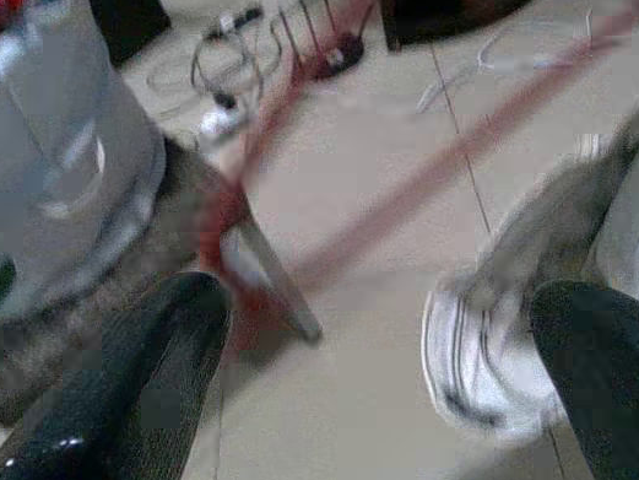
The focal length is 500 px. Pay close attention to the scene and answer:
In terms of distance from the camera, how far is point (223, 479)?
0.860 meters

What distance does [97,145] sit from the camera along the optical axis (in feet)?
1.829

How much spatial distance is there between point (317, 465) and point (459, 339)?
0.519 meters

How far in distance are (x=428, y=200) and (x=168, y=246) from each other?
64.5 centimetres

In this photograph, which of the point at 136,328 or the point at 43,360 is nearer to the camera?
the point at 136,328

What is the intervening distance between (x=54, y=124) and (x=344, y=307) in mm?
628

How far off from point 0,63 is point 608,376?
1.713 ft

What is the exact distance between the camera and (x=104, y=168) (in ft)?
1.849

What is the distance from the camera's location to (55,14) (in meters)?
0.474

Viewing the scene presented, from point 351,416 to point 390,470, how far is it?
0.366 feet

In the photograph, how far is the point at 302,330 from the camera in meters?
0.941

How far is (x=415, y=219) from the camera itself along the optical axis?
1081 mm

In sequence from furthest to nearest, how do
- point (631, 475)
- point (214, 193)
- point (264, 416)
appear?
point (264, 416) → point (214, 193) → point (631, 475)

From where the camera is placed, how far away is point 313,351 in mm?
955

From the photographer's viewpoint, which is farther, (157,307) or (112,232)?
(112,232)

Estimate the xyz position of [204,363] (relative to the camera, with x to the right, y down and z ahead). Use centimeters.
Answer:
(-2.1, 2.2, 9.1)

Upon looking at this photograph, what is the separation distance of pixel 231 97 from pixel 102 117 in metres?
0.876

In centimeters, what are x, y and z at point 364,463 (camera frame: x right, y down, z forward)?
(7.5, 36.9, 81.4)

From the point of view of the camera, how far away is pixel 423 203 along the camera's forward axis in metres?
1.105

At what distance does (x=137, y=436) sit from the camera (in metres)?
0.065

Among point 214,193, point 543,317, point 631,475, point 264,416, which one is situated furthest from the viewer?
point 264,416

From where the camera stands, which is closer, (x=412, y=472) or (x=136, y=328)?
(x=136, y=328)

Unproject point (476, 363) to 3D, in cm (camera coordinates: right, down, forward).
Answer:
(13.0, 10.3, 40.7)
